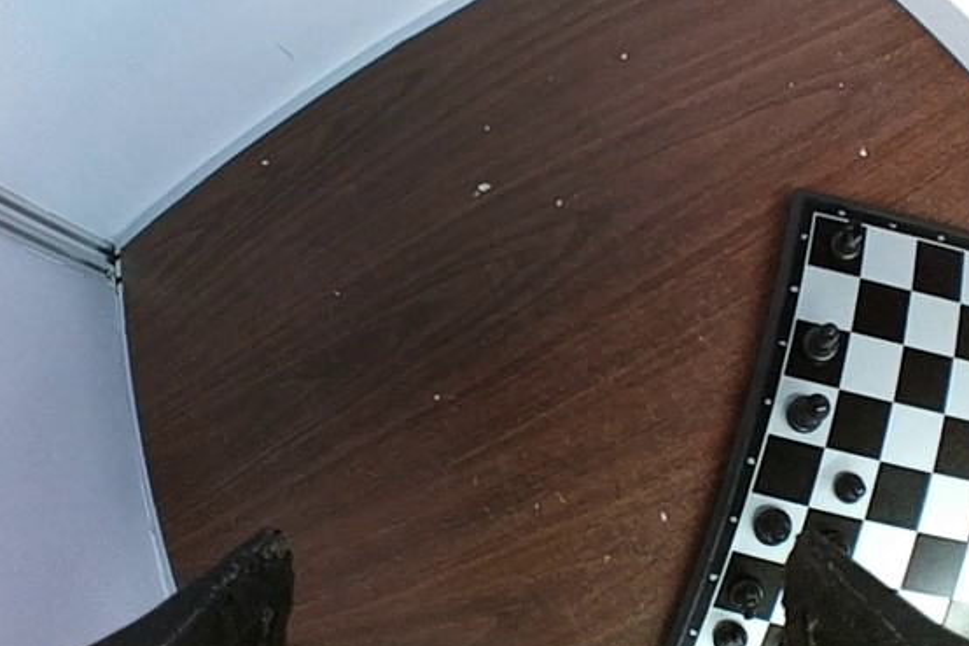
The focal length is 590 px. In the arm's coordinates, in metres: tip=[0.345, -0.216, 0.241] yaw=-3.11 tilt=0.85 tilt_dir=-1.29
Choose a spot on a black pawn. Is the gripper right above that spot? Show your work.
Black pawn: pixel (807, 412)
Spot straight below the gripper: (650, 523)
Offset right in the picture ≈ 0.085 m
Offset up in the picture ≈ 0.051 m
Picture right, in the arm's axes = (cos(yaw), sin(yaw)) = (cos(-3.11), sin(-3.11)) = (-1.000, -0.032)
Picture up, in the arm's axes = (-sin(yaw), cos(yaw)) = (0.032, -1.000)
Move = offset right * picture right + offset up * picture up = 0.085 * (-1.000, -0.032) + 0.051 * (0.032, -1.000) = (-0.083, -0.054) m
New position = tip + move = (0.345, -0.216) + (-0.083, -0.054) = (0.262, -0.270) m
Length of the move = sqrt((-0.083)^2 + (-0.054)^2) = 0.099 m
Lined up (within 0.02 m)? 0.099 >= 0.02, so no
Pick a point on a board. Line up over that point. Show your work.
Board: pixel (947, 382)
Spot straight below the gripper: (650, 523)
Offset right in the picture ≈ 0.169 m
Offset up in the picture ≈ 0.058 m
Picture right, in the arm's axes = (cos(yaw), sin(yaw)) = (cos(-3.11), sin(-3.11)) = (-1.000, -0.032)
Picture up, in the arm's axes = (-sin(yaw), cos(yaw)) = (0.032, -1.000)
Move = offset right * picture right + offset up * picture up = 0.169 * (-1.000, -0.032) + 0.058 * (0.032, -1.000) = (-0.167, -0.063) m
New position = tip + move = (0.345, -0.216) + (-0.167, -0.063) = (0.178, -0.279) m
Length of the move = sqrt((-0.167)^2 + (-0.063)^2) = 0.178 m
Lined up to begin with (within 0.02 m)? 0.178 >= 0.02, so no
